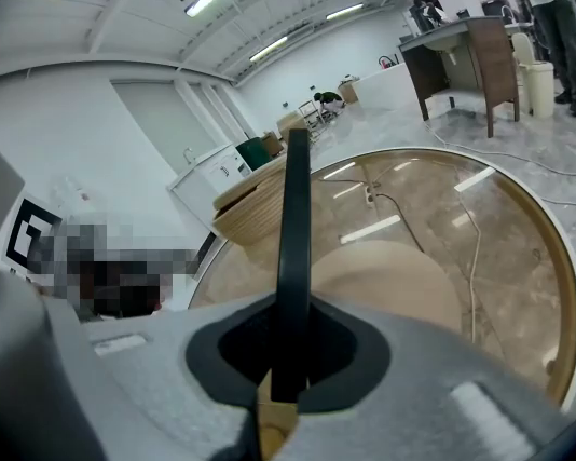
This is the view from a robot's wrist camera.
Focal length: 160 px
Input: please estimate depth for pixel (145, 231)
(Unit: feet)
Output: 4
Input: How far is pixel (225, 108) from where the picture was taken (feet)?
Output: 11
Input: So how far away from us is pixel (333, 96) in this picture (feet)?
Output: 11
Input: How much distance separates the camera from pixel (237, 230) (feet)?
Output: 1
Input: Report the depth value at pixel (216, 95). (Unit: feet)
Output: 10
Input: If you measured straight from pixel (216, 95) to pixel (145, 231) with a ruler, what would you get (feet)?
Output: 12
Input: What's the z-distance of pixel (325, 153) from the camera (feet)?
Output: 6
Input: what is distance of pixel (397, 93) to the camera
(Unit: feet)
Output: 5
